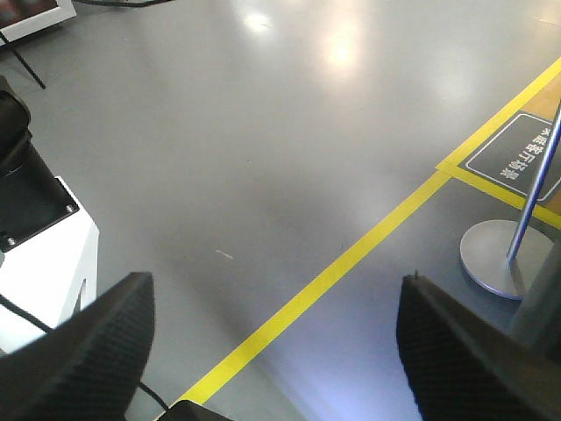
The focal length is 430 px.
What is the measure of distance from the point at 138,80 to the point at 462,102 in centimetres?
165.4

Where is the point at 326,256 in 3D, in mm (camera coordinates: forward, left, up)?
(1382, -149, -194)

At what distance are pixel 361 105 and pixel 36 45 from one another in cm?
232.0

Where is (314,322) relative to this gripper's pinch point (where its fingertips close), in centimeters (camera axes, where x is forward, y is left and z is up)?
(110.6, -9.7, -32.8)

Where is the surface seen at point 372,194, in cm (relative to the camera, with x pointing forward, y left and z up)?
(154.9, -32.9, 0.5)

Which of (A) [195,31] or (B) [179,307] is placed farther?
(A) [195,31]

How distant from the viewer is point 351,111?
6.291ft

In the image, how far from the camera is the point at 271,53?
7.907ft

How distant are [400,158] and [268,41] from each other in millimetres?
1246

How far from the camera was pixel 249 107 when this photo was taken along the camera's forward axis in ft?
6.731

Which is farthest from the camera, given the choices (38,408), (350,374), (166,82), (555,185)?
(166,82)

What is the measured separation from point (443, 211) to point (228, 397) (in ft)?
2.887

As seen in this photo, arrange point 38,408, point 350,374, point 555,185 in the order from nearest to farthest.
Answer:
point 38,408
point 350,374
point 555,185

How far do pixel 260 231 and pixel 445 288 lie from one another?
60.9 centimetres

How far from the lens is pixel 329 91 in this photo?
6.739ft

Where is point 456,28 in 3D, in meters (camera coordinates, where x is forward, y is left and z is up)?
(2.307, -0.928, 0.881)

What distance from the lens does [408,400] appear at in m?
1.051

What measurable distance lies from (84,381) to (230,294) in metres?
1.283

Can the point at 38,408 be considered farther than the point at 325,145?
No

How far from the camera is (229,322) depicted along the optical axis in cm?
126.2

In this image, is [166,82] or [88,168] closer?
[88,168]

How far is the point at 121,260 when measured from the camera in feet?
4.877

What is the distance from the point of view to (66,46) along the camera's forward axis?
112.96 inches

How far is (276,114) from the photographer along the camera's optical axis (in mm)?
1981

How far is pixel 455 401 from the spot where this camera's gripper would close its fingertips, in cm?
4.8

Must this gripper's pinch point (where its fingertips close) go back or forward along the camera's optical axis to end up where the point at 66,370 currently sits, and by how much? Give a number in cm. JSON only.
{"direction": "back", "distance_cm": 4.7}

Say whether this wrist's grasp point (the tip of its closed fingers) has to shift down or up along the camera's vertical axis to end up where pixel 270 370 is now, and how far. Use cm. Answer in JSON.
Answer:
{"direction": "down", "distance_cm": 43.0}
